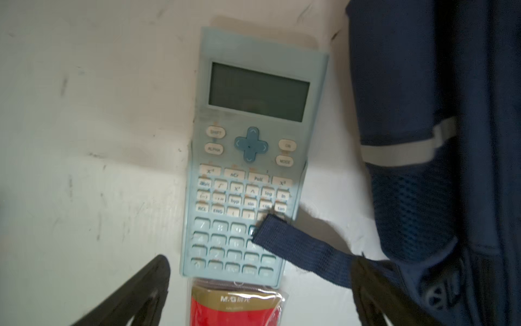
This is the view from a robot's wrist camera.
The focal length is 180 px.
> Where does the backpack at (x=435, y=55) sit laterally compared with the fingertips?
1. right 9.5 centimetres
2. left 9.5 centimetres
1
> In the gripper's own coordinates, how far up or down is the calculator at (x=259, y=78) from its approach axis?
1. down 8.0 centimetres
2. up 8.0 centimetres
2
> Please estimate how far the backpack at (x=435, y=55) lies ahead of the gripper tips along its pointing axis.
1. 5.0 centimetres
2. 2.6 centimetres
1
> Which way in the onboard image, up or down, gets the tool pointing at the backpack at (x=435, y=55)?
1. down
2. up
2
